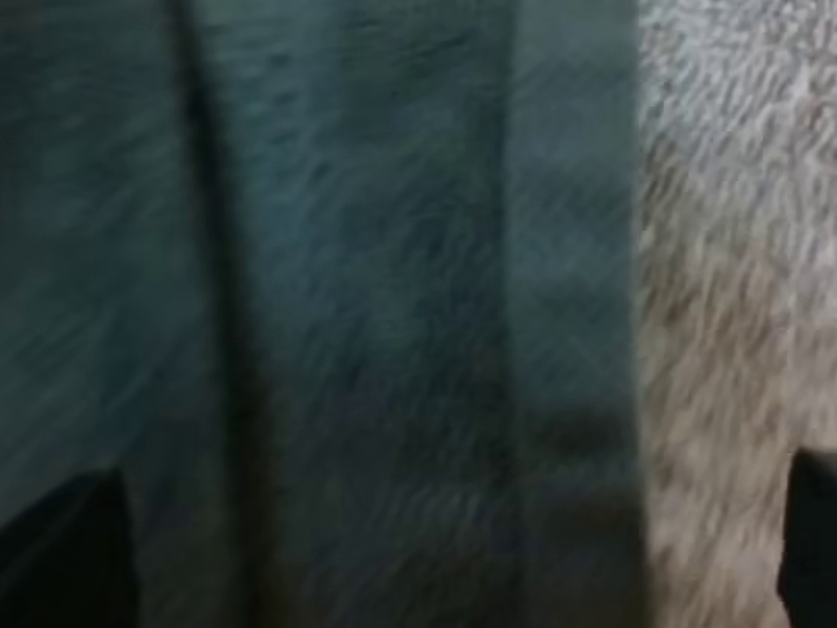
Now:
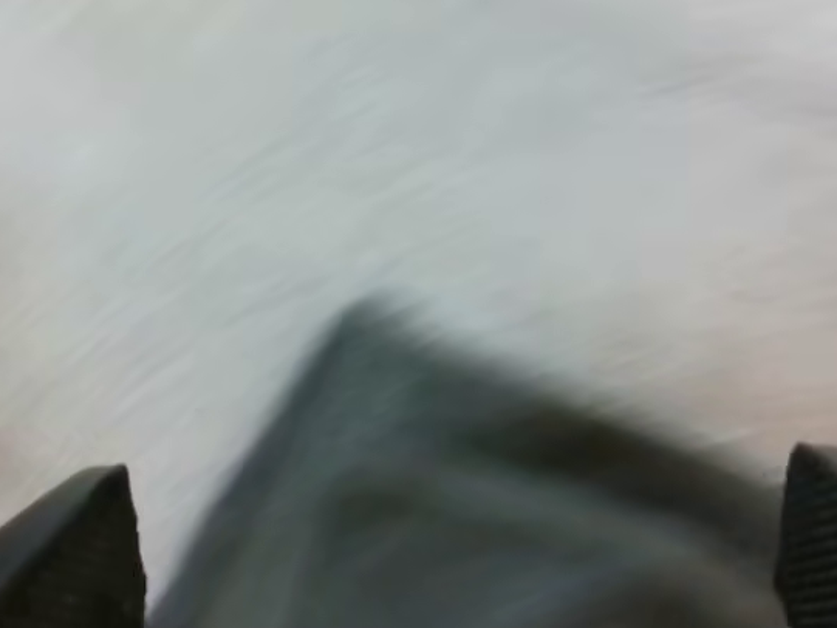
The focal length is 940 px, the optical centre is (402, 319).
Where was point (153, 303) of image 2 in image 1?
out of view
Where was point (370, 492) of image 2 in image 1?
out of view
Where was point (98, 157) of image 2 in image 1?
out of view
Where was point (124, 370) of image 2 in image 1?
out of view
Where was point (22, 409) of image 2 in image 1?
out of view
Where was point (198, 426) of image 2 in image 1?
out of view
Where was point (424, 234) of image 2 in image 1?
out of view
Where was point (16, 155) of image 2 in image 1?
out of view
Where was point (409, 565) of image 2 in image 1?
out of view
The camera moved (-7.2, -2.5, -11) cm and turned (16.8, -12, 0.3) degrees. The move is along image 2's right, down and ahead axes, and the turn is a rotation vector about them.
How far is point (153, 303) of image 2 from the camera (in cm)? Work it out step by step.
Same point in image 1: out of view, so can't triangulate
Depth ≈ 36.0 cm
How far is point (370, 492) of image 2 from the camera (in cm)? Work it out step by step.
Same point in image 1: out of view, so can't triangulate
Depth ≈ 31.8 cm
